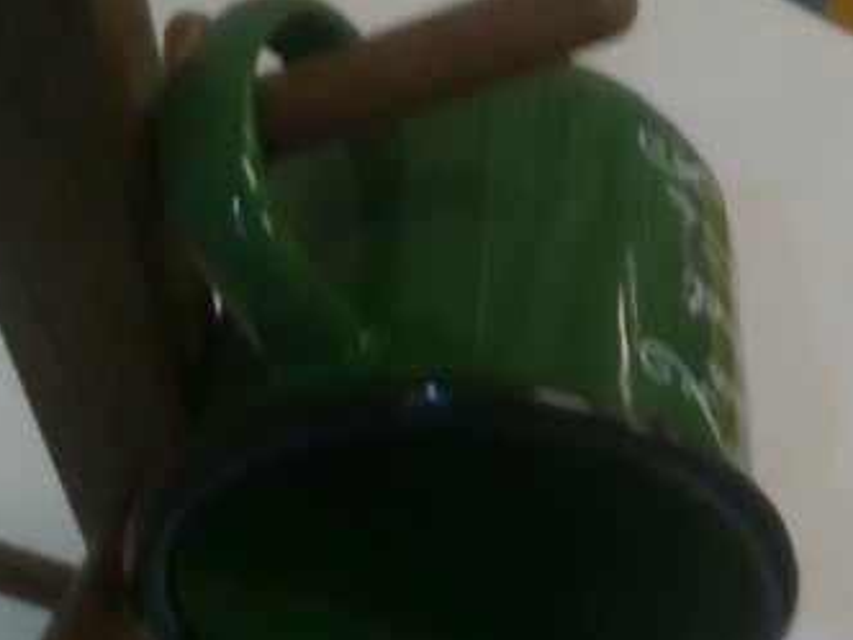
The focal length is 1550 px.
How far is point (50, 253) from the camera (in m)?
0.202
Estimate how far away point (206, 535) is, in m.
0.234
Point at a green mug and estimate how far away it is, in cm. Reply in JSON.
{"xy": [461, 528], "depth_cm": 25.9}
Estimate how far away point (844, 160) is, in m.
0.562
